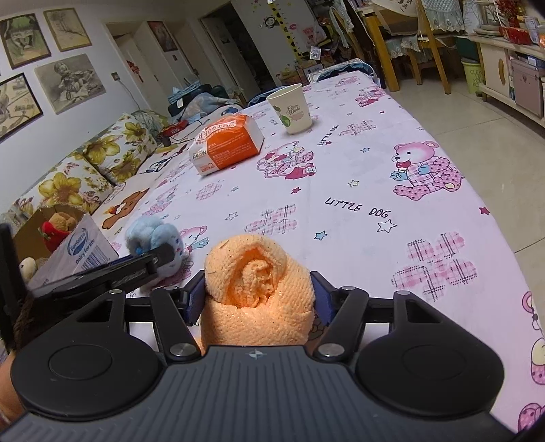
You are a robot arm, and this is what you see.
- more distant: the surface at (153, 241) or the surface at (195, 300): the surface at (153, 241)
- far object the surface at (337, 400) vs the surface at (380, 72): the surface at (380, 72)
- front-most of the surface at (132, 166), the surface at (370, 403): the surface at (370, 403)
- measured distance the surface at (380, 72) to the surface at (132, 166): 1946 mm
